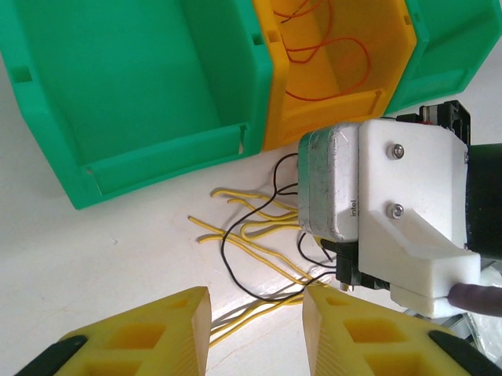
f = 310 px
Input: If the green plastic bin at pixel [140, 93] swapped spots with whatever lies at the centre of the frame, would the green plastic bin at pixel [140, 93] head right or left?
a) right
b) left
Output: a) right
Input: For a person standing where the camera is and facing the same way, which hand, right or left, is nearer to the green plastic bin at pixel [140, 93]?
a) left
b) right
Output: a) left
